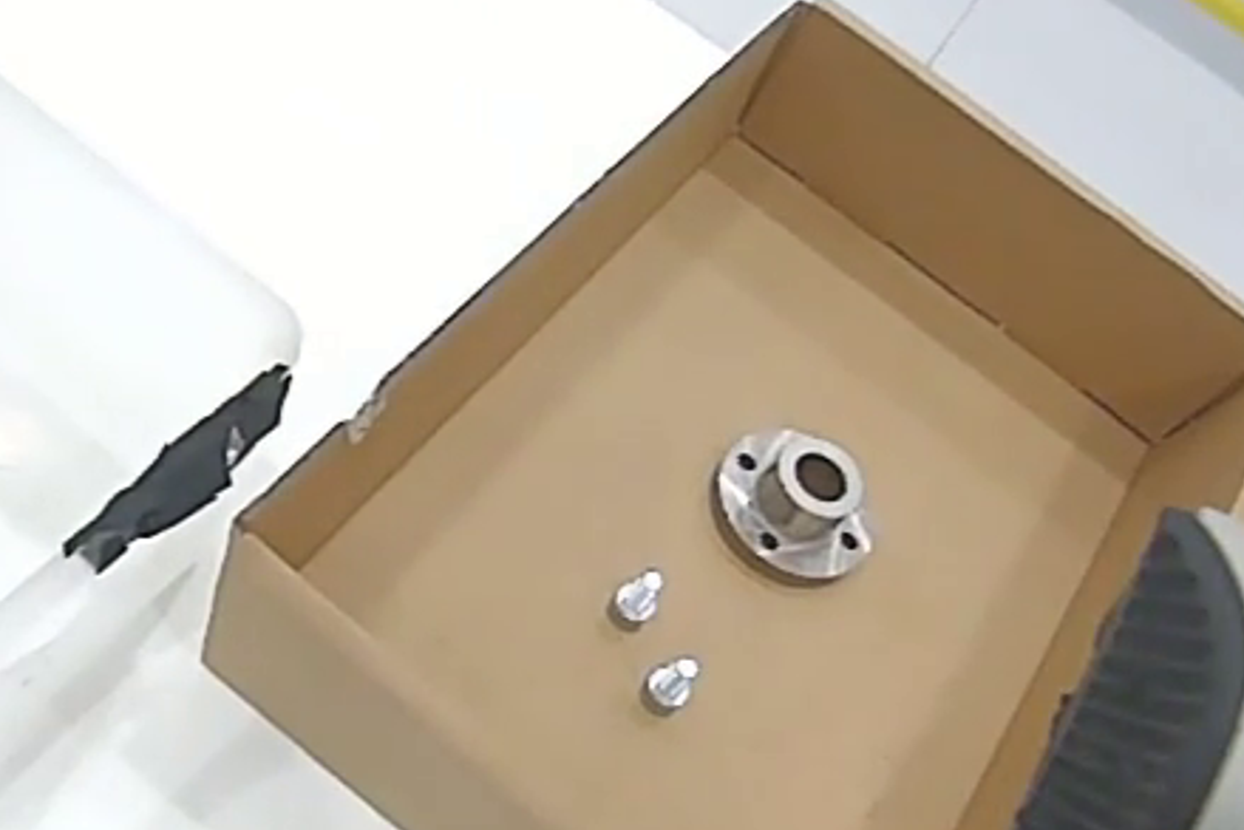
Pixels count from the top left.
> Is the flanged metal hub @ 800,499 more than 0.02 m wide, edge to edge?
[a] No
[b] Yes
b
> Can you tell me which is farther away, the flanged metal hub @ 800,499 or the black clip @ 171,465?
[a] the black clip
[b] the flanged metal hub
b
